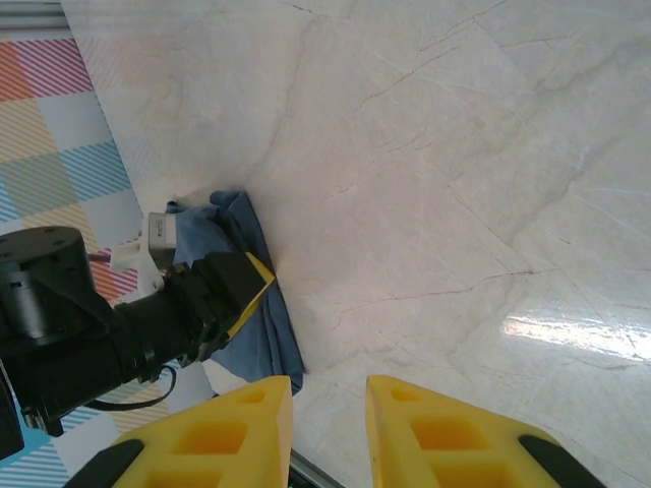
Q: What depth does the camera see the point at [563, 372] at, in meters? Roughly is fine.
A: 0.20
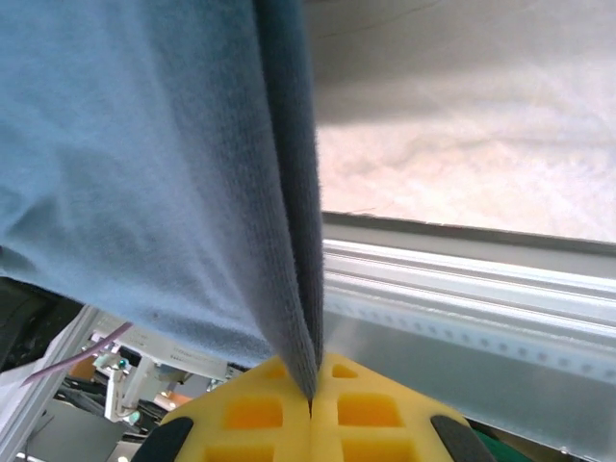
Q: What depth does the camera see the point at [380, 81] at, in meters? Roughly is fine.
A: 0.10
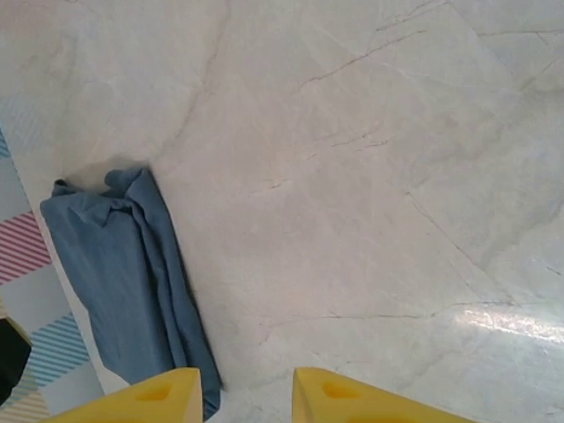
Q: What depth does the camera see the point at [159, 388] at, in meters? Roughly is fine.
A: 0.08
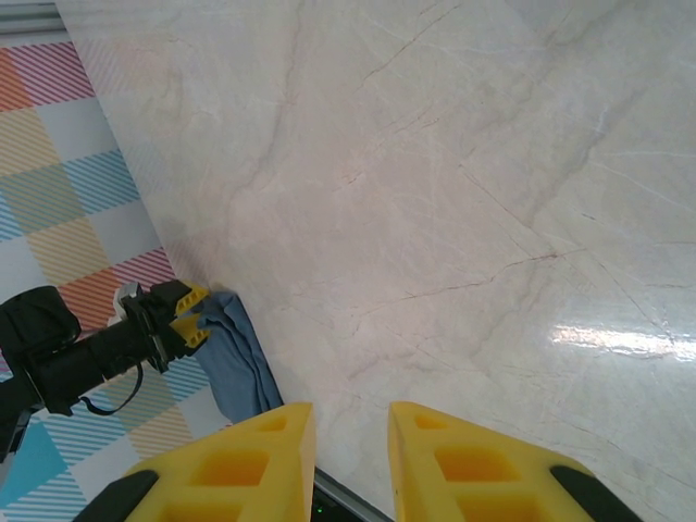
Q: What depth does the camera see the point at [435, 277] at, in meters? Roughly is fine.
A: 0.24
